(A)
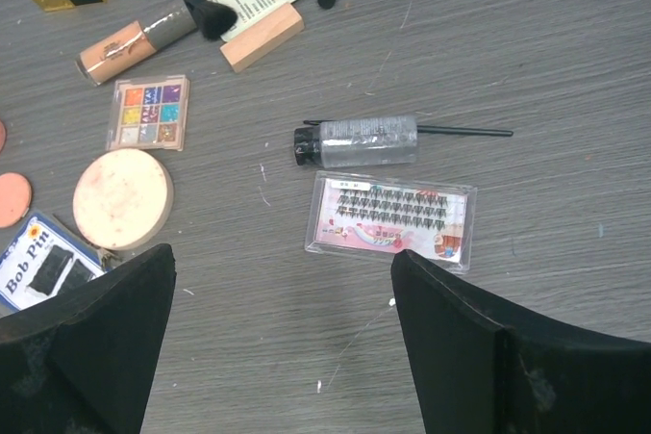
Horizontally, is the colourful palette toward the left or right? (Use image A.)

left

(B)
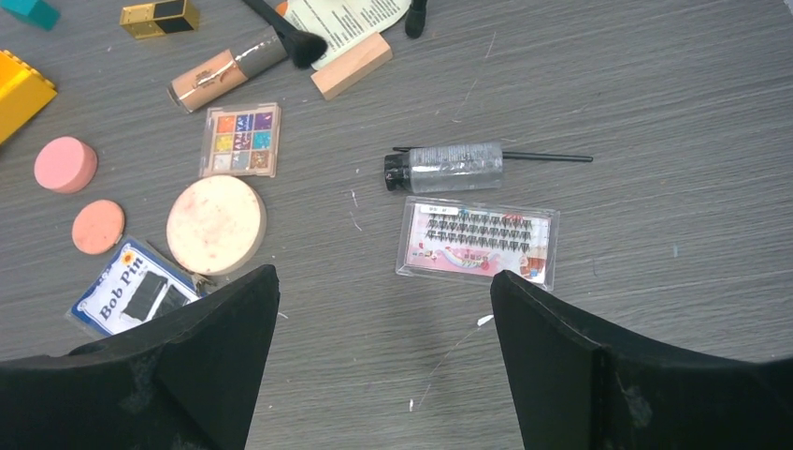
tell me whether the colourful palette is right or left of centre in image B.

left

